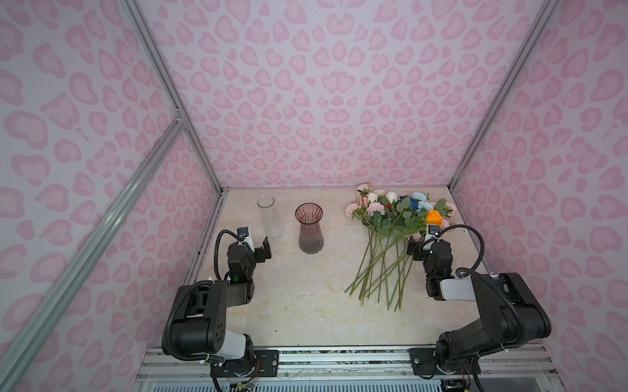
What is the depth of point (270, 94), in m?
0.921
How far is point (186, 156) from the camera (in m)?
1.014
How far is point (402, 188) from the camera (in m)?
1.239
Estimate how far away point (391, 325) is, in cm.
82.7
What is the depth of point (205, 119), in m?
0.990
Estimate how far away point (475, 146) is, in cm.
105.3
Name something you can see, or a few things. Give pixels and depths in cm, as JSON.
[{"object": "tall clear ribbed glass vase", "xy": [265, 201], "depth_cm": 92.1}, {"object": "aluminium frame corner post", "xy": [159, 67], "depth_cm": 80.7}, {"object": "aluminium diagonal frame bar", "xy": [78, 261], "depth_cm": 54.1}, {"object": "aluminium frame post", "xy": [473, 149], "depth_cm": 106.6}]
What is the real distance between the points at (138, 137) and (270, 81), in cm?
46.9
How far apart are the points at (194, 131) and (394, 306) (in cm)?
103.7
